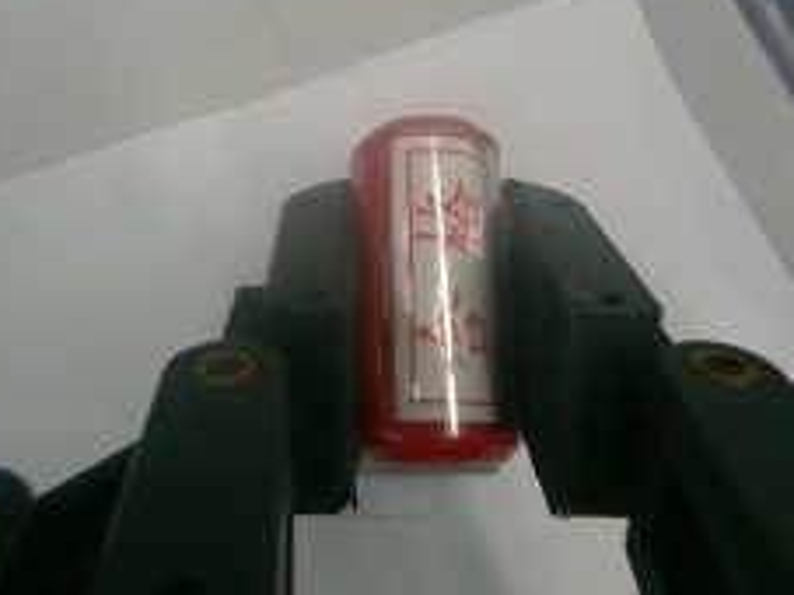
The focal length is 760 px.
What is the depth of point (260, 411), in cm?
6.4
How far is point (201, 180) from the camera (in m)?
0.14
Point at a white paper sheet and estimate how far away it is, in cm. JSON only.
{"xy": [43, 281], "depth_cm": 13.4}
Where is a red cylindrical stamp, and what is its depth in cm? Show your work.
Position in the image: (435, 400)
Edge pixels: (428, 116), (438, 463)
Apparent size = √((438 - 428)² + (463 - 116)²) = 347 px
Actual size ≈ 4.2 cm
Distance from the camera = focal length · actual size / apparent size = 760 · 4.2 / 347 = 9.2 cm
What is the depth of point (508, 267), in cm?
9.3
